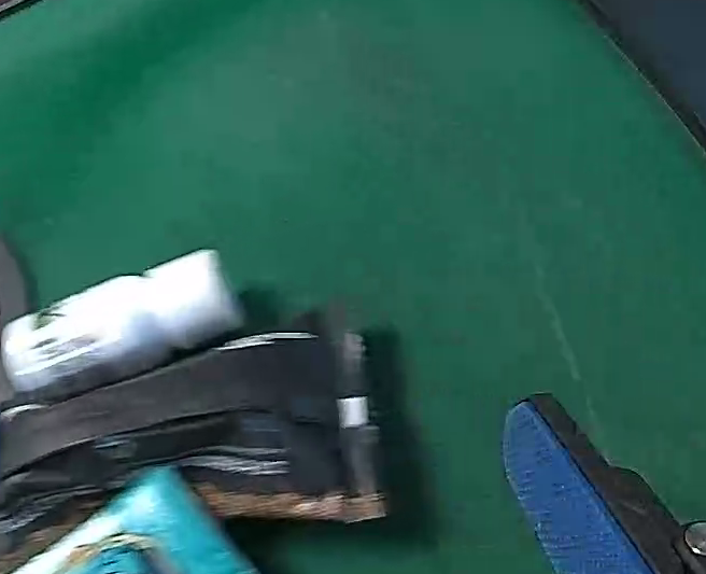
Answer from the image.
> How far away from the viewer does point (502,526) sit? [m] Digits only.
0.169
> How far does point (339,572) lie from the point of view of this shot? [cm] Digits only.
17.1
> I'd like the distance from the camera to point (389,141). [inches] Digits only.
10.7
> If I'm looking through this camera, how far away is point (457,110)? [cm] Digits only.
27.2
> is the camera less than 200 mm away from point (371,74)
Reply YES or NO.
NO
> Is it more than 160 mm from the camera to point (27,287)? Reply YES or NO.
YES
